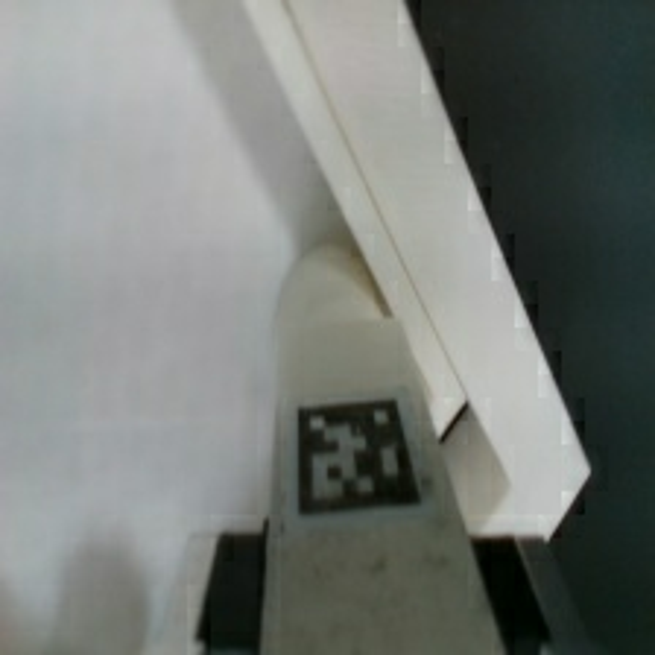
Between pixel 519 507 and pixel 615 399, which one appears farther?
pixel 615 399

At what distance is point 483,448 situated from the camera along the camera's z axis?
0.153m

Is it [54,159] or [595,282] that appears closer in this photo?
[54,159]

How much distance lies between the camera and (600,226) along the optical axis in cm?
15.9

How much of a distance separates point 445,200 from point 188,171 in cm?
7.0

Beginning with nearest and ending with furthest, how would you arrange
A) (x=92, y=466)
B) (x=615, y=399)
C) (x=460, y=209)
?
1. (x=460, y=209)
2. (x=92, y=466)
3. (x=615, y=399)

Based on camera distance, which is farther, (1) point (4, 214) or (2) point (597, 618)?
(2) point (597, 618)

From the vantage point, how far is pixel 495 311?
124 millimetres

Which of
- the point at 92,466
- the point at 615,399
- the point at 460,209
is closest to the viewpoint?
the point at 460,209

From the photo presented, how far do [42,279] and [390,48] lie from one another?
10.1cm

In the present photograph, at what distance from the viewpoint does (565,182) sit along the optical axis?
0.153 m

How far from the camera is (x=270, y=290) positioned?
139 mm

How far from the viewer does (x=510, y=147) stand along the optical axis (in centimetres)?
14.7

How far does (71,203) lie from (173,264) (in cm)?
2.8

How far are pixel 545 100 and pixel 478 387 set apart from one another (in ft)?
0.194

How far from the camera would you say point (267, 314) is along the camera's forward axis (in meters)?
0.140

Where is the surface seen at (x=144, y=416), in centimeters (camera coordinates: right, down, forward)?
(-5.7, 1.6, 14.1)

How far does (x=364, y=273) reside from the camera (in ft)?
0.409

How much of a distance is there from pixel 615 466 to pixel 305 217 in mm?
138

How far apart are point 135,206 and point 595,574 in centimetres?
19.3

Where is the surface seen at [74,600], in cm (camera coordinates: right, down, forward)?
(-8.3, 5.1, 14.9)

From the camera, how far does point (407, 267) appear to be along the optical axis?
0.383 feet

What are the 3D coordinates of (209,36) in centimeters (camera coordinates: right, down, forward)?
(-3.2, -4.2, 12.2)
